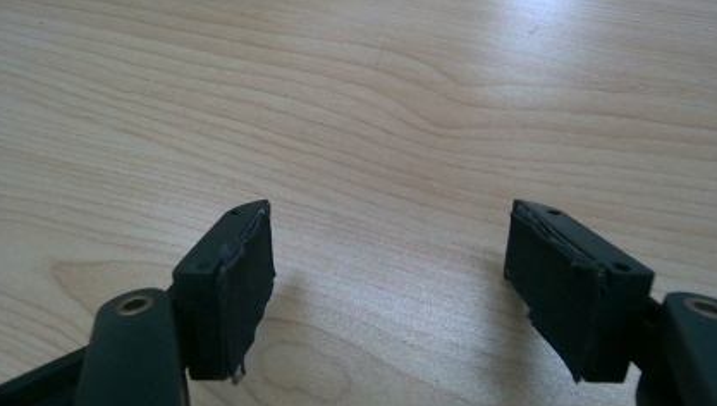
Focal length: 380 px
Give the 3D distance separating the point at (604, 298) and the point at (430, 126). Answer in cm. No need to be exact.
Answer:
9 centimetres
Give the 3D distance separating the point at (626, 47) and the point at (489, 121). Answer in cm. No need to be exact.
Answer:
7 centimetres
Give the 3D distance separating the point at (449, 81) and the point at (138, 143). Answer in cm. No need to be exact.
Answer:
13 centimetres
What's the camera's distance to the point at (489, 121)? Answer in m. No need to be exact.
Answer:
0.14 metres
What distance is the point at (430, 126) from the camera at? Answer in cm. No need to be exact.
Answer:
14 centimetres
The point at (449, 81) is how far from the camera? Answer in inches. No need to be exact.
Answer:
6 inches
